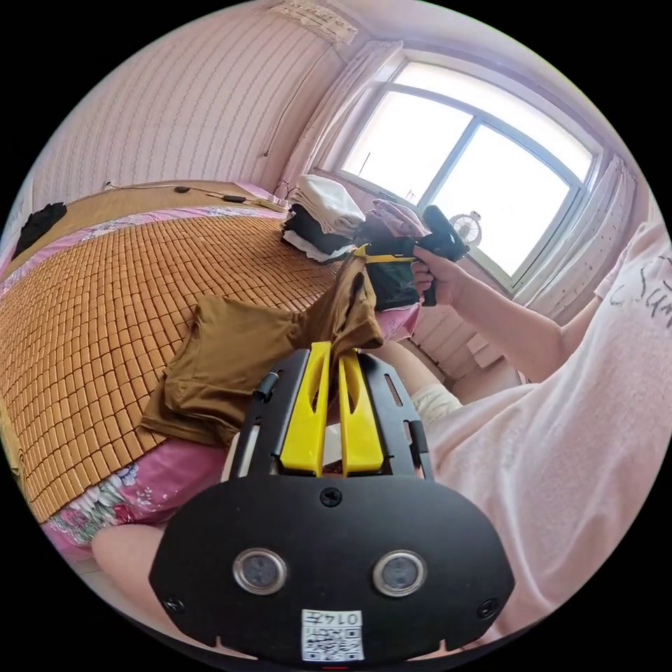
Can you tell how far the point at (x=275, y=209) is from the camera?
106.8 cm.

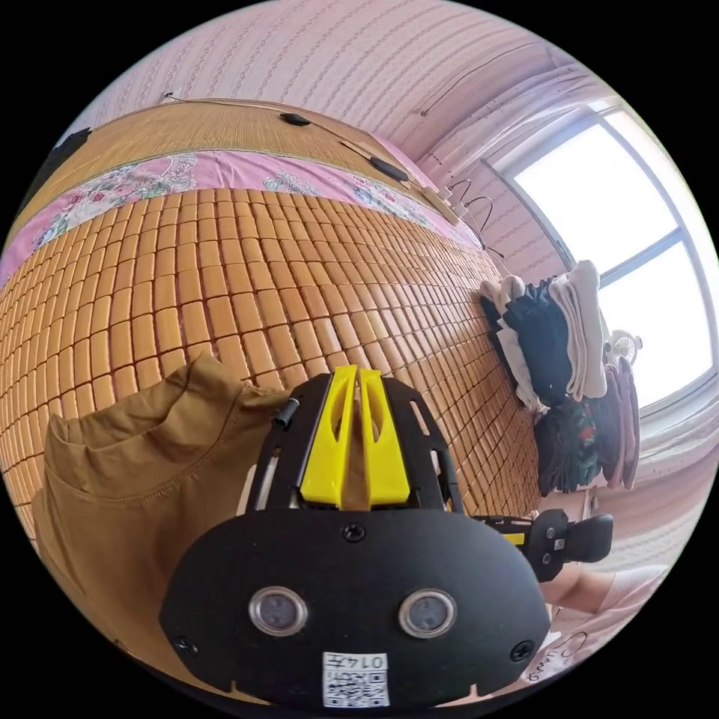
Can you tell how far the point at (x=400, y=493) is from the camera?
6.0 cm.

